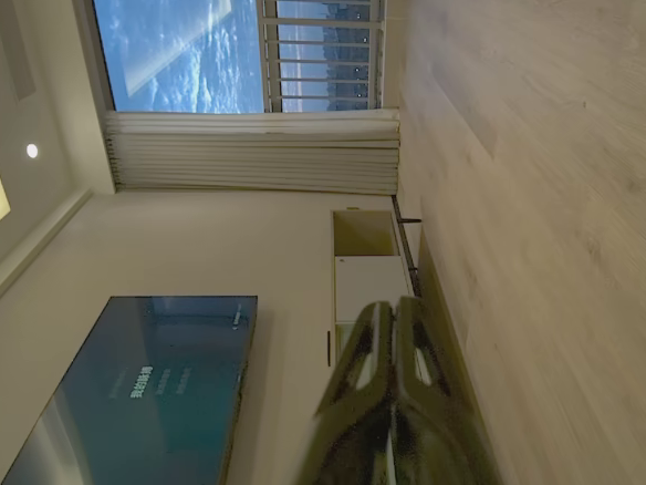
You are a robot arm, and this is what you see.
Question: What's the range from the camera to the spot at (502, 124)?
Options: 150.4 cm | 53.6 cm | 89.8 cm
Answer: 150.4 cm

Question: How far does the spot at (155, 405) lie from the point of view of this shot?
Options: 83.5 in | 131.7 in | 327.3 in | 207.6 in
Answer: 83.5 in

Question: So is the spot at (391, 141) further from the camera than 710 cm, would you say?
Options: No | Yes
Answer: No

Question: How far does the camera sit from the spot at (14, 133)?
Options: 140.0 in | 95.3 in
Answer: 140.0 in

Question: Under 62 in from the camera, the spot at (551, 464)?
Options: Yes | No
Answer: Yes

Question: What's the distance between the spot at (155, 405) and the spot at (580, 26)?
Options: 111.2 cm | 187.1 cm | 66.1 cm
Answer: 187.1 cm

